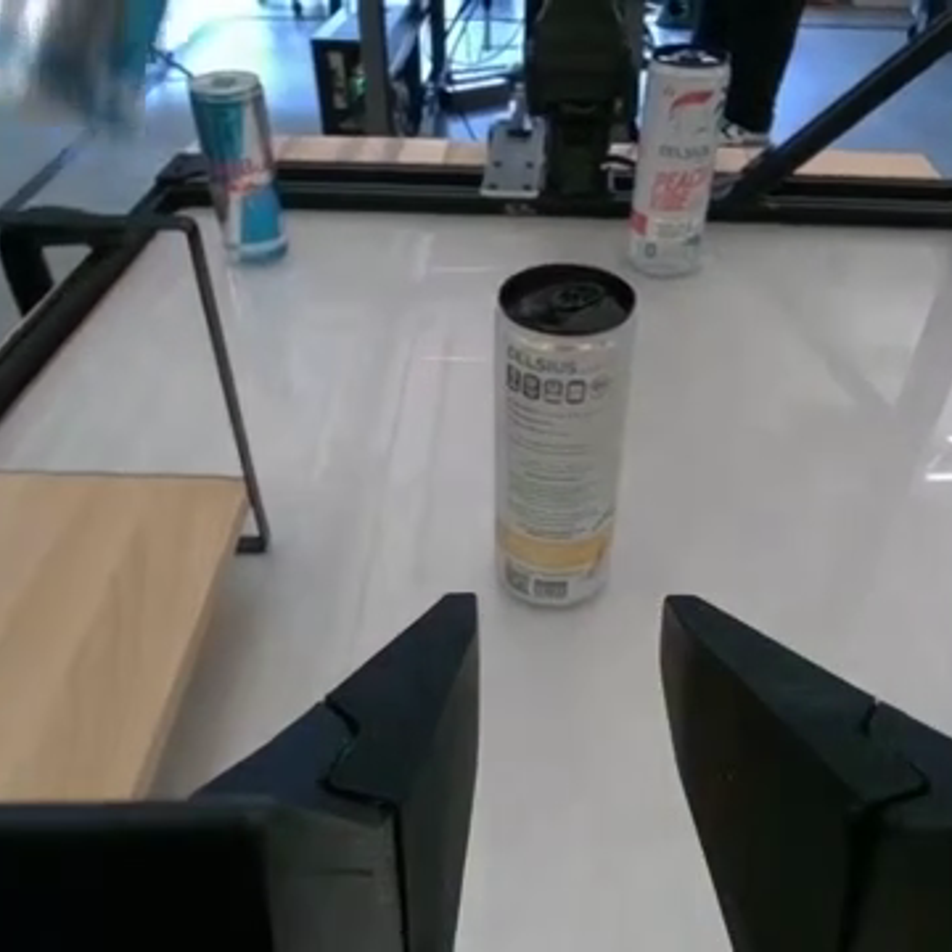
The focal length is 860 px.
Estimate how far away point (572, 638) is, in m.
0.410
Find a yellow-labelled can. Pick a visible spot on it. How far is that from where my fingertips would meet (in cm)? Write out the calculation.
Where the fingertips would meet: pixel (570, 634), depth ~ 11.0 cm
Yellow-labelled can: pixel (561, 435), depth ~ 34.7 cm
Ahead = object depth - fingertip depth = 34.7 - 11.0 = 23.7 cm
Right of the fingertips ~ 1.8 cm
Down from the fingertips ~ -3.9 cm
Total distance = sqrt(ahead**2 + right**2 + down**2) = sqrt(23.7**2 + 1.8**2 + (-3.9)**2) = 24.1 cm
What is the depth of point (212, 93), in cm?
60.4
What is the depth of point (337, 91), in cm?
255.5
